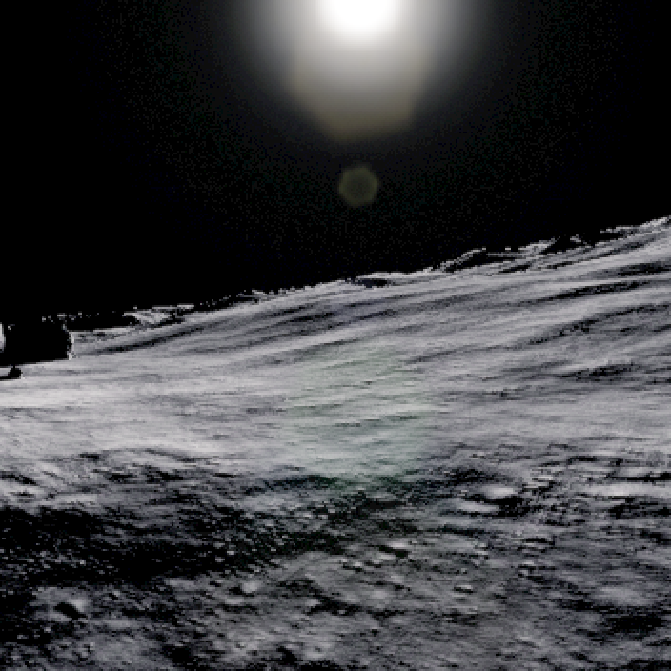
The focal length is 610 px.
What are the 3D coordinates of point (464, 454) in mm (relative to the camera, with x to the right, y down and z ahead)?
(4981, 4389, 24228)

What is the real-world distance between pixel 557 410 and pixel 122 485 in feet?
60.4

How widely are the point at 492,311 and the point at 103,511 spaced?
53894mm

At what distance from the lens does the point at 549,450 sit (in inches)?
909

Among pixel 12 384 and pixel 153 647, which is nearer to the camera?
pixel 153 647

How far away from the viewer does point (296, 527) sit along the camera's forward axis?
20363mm

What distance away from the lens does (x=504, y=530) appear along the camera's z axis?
17919mm

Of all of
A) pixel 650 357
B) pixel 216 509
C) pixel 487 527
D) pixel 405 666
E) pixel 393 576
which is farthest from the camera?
pixel 650 357

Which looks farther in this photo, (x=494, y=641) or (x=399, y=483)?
(x=399, y=483)

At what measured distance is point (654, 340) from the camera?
1535 inches

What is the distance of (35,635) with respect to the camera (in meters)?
16.4

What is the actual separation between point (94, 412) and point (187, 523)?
20.1m

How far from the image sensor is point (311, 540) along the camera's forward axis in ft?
63.5

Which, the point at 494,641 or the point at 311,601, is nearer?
the point at 494,641

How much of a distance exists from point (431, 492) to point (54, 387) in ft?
147

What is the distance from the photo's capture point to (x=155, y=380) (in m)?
58.5

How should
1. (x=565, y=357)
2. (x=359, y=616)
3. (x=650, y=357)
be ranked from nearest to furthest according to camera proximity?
(x=359, y=616) → (x=650, y=357) → (x=565, y=357)

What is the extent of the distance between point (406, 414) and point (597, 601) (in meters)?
17.1

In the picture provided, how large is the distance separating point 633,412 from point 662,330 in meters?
18.9

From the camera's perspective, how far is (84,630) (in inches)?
646

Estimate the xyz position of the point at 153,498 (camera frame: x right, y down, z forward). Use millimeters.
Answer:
(-6554, 5707, 23732)

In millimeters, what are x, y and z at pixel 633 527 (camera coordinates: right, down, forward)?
(7867, 4896, 16748)

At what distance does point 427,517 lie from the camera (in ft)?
64.1
